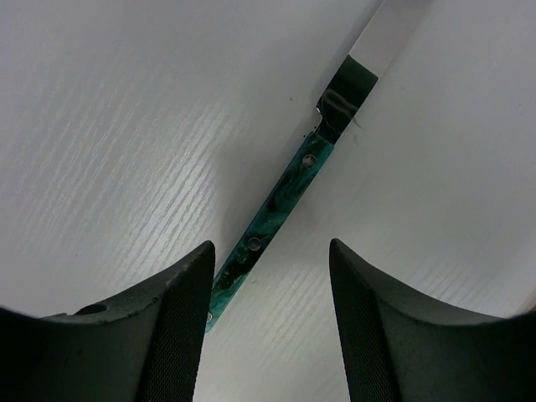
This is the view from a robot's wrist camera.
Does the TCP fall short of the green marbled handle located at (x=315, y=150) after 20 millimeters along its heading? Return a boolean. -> true
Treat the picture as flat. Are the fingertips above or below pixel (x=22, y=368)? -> above
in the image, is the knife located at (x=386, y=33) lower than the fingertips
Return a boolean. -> false
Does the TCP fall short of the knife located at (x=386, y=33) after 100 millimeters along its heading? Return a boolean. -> false
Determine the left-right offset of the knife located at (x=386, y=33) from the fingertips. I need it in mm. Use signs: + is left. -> -51
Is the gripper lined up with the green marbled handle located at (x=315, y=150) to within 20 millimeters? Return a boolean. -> false
